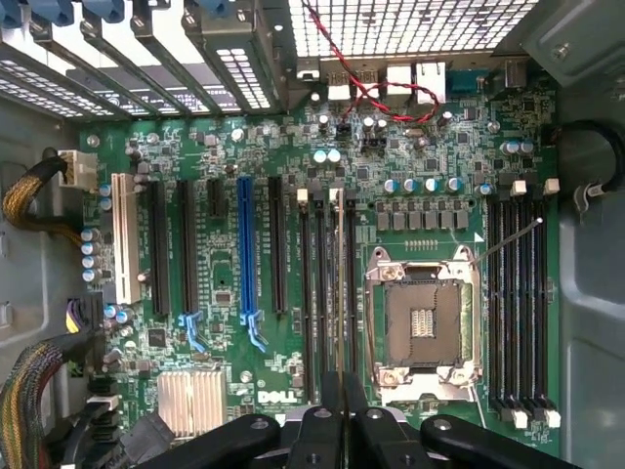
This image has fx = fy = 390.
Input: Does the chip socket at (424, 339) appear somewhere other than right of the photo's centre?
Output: No.
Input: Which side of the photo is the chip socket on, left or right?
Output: Right.
